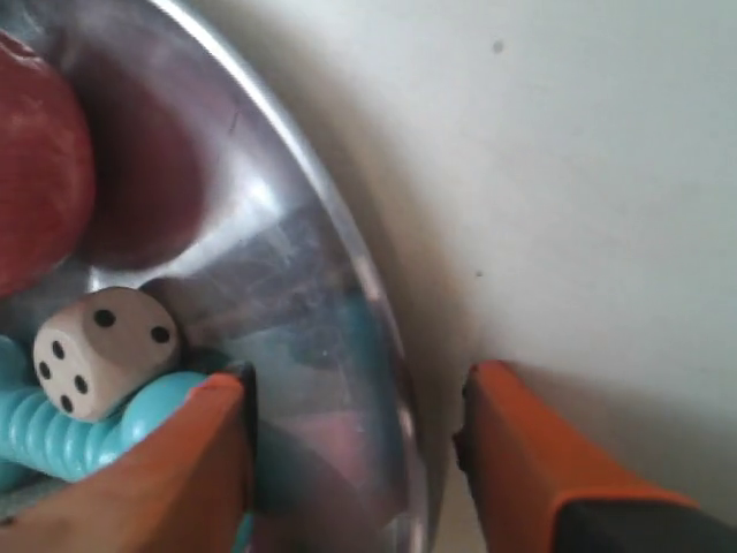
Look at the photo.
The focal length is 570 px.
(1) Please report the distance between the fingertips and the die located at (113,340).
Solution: 6.8 cm
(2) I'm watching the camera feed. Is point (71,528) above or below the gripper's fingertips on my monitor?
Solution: below
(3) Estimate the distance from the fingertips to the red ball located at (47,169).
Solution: 9.3 cm
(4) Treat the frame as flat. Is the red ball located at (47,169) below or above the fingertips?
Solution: above
